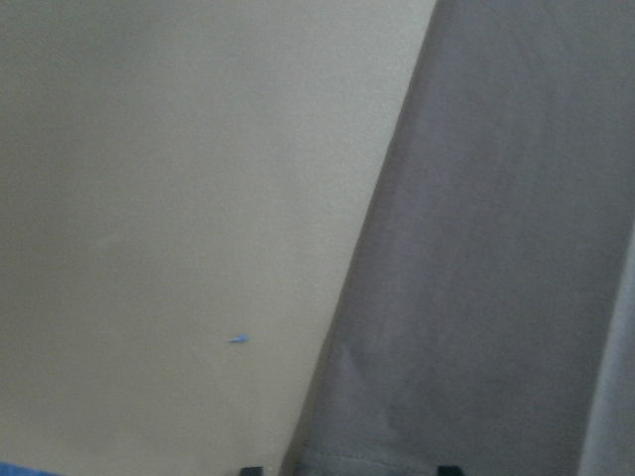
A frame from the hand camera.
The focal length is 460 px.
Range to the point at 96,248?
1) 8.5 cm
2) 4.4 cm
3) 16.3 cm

3)

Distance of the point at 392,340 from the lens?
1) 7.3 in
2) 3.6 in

1)

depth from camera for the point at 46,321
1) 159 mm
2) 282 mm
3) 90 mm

1)

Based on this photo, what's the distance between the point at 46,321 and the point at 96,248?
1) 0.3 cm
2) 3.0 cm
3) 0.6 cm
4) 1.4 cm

2)

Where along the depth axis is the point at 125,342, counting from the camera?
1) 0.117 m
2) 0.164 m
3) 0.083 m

2)

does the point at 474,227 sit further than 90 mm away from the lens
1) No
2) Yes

2)

